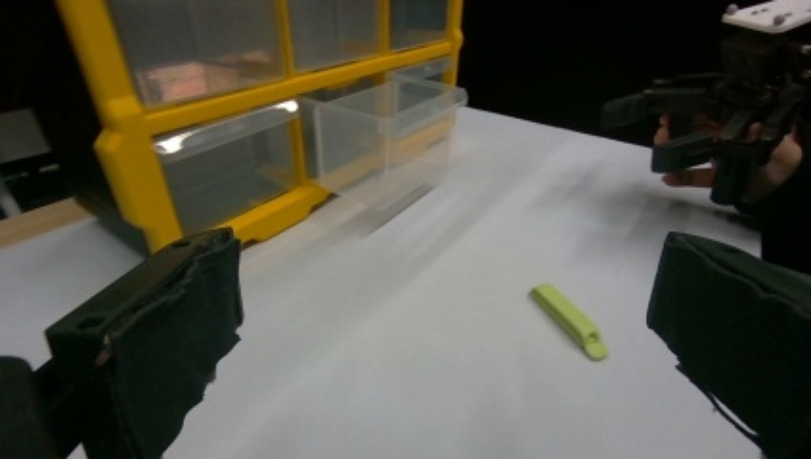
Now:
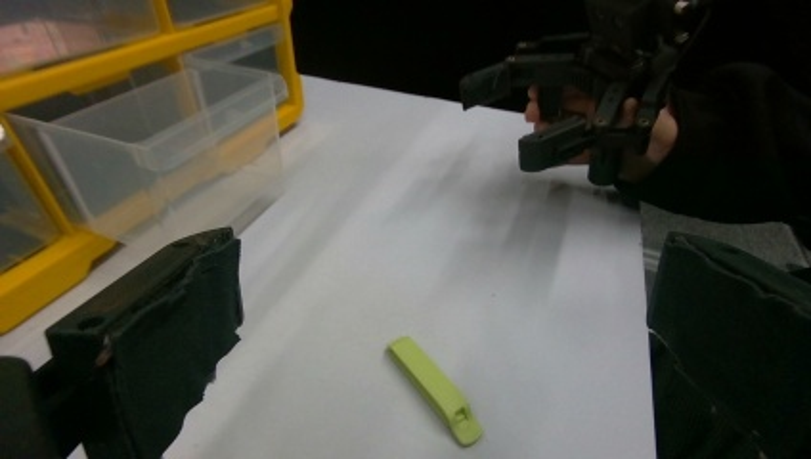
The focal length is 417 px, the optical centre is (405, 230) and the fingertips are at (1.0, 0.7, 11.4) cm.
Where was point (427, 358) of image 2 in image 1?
[566, 297]
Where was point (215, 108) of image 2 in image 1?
[424, 103]
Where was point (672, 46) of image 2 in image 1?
[798, 83]
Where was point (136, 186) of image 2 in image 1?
[367, 150]
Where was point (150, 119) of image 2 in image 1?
[374, 109]
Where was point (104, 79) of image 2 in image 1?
[344, 82]
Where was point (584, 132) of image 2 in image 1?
[710, 144]
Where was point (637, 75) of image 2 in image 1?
[764, 104]
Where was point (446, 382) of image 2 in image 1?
[581, 314]
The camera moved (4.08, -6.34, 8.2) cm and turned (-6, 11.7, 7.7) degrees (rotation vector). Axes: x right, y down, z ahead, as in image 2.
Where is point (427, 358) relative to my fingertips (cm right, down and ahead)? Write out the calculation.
In image 1: (566, 297)
Lens distortion: small
Corrected for the turn = (566, 297) rotated by (6, -11.7, -7.7) degrees = (477, 235)
Disparity in y = 235 − 358 = -123 px
Pixels from centre = 235 − 230 = 5 px
Depth = (focal length × move down − pixels from centre × move ahead) / disparity = (417 × (-6.34) − 5 × 8.2) / (-123) = (-2643.78 − 41) / (-123) = -2684.78 / (-123) = 21.8 cm
Right of the camera = (x − centre x) × depth / focal length = (427 − 405) × 21.8 / 417 = 1.2 cm
Down from the camera = (y − centre y) × depth / focal length = (358 − 230) × 21.8 / 417 = 6.7 cm
Offset = (right, down, depth) − fingertips = (1.2, 6.7, 21.8) − (1.0, 0.7, 11.4) = (0.2, 6.0, 10.4) cm
If I closed now, would that point be between the fingertips? no
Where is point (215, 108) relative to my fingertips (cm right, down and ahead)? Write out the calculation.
In image 1: (424, 103)
Lens distortion: small
Corrected for the turn = (424, 103) rotated by (6, -11.7, -7.7) degrees = (316, 55)
Disparity in x = 316 − 215 = 101 px
Pixels from centre = 316 − 405 = -89 px
Depth = (focal length × move right − pixels from centre × move ahead) / disparity = (417 × 4.08 − (-89) × 8.2) / 101 = (1701.36 − (-729.8)) / 101 = 2431.16 / 101 = 24.1 cm
Right of the camera = (x − centre x) × depth / focal length = (215 − 405) × 24.1 / 417 = -11.0 cm
Down from the camera = (y − centre y) × depth / focal length = (108 − 230) × 24.1 / 417 = -7.1 cm
Offset = (right, down, depth) − fingertips = (-11.0, -7.1, 24.1) − (1.0, 0.7, 11.4) = (-12.0, -7.8, 12.7) cm
If I closed now, would that point be between the fingertips? no
